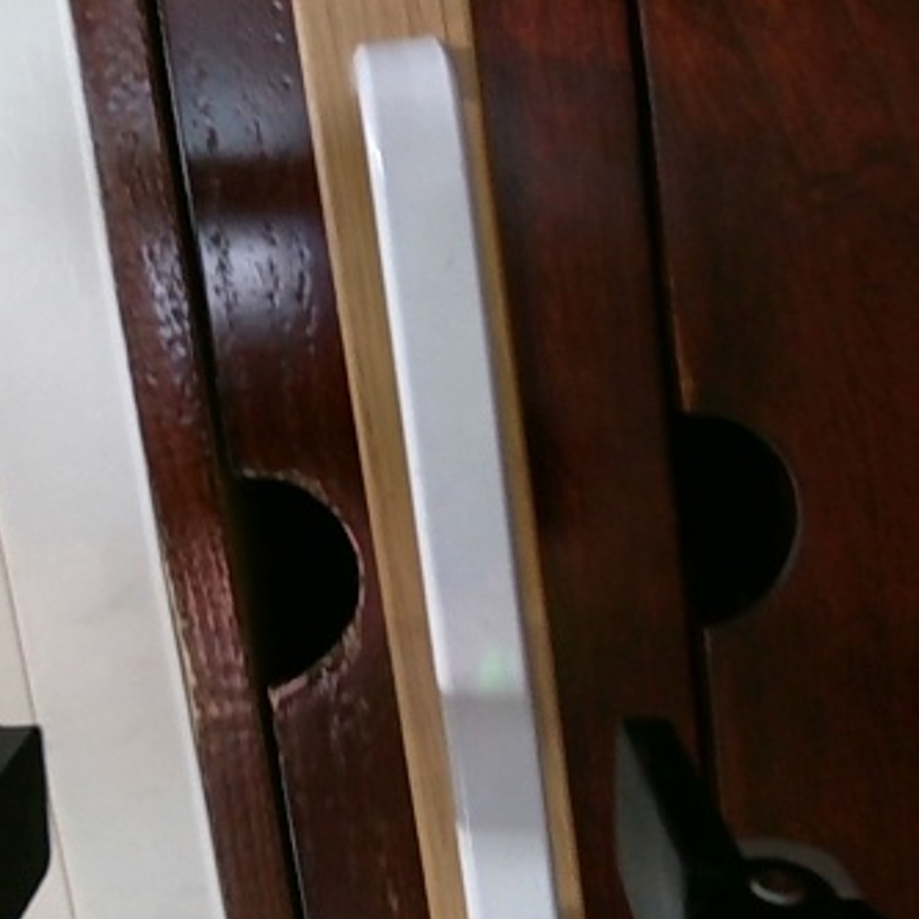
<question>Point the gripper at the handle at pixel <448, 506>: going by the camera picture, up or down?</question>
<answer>up</answer>
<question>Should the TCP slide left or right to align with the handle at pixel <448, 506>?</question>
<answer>right</answer>
